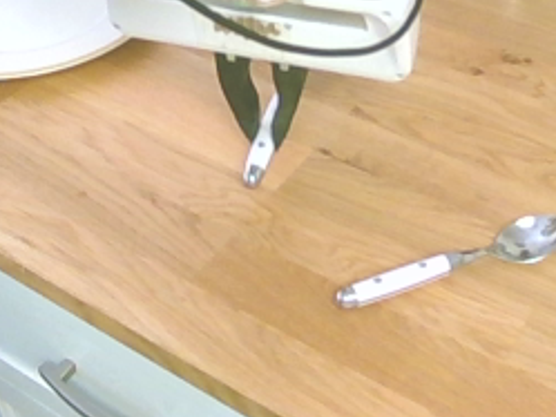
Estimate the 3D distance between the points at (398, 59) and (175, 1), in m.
0.14
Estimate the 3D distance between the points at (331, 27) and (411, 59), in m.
0.05
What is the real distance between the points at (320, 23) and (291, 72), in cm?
5.6
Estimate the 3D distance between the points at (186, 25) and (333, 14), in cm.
9.7
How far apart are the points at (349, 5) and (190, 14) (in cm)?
10.3
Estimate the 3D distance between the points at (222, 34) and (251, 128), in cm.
9.3
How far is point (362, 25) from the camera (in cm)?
52.1
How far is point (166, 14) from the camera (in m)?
0.55
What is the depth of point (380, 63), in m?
0.54
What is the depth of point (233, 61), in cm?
57.6
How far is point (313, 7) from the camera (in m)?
0.52
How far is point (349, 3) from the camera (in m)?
0.49
